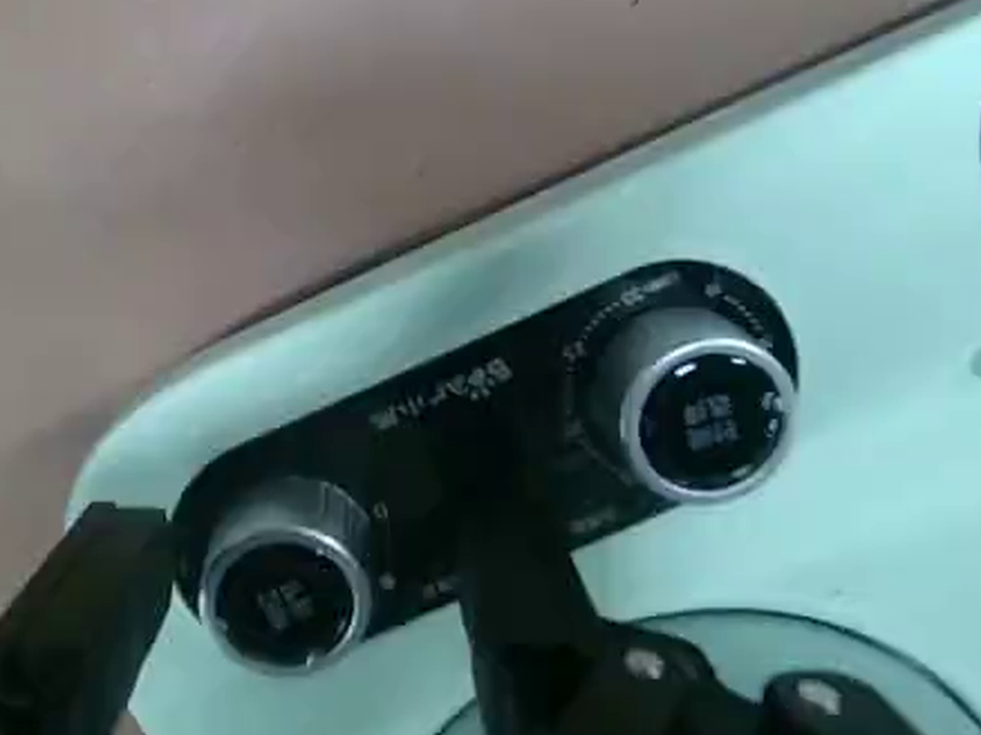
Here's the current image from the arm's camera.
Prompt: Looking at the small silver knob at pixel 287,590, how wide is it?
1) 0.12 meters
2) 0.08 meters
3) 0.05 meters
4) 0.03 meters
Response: 4

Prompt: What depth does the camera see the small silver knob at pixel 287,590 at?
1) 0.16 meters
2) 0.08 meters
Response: 1

